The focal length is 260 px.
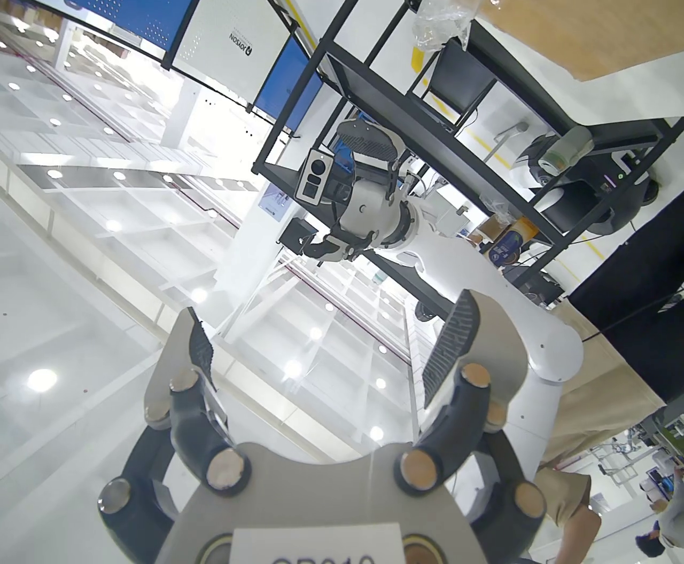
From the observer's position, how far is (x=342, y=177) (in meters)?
0.32

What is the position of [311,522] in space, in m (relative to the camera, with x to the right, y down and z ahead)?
(-0.004, 0.049, 0.052)

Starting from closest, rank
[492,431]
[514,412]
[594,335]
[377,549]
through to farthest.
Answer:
[377,549], [492,431], [514,412], [594,335]

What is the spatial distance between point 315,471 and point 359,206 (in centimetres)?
25.5

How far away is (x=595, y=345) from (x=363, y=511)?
0.78 m

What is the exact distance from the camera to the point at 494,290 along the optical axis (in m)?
0.39

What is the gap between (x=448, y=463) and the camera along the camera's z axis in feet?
0.20

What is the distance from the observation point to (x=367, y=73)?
1.929ft

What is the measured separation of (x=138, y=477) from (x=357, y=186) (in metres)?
0.27

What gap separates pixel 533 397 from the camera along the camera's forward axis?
0.40 metres

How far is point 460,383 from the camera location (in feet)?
0.24

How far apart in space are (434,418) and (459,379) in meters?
0.01

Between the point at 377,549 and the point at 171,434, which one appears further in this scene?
the point at 171,434

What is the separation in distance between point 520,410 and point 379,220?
1.266 ft

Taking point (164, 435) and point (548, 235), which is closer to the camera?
point (164, 435)

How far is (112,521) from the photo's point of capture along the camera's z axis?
0.06 m

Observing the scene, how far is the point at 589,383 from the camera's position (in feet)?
1.83

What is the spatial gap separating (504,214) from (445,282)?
1.674 ft

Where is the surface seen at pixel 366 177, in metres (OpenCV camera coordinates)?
(0.037, -0.111, 0.270)

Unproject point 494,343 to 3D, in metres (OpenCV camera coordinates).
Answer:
(0.051, 0.019, 0.079)

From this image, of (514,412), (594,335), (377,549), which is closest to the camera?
(377,549)

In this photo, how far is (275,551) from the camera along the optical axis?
0.152ft

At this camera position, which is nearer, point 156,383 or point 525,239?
point 156,383
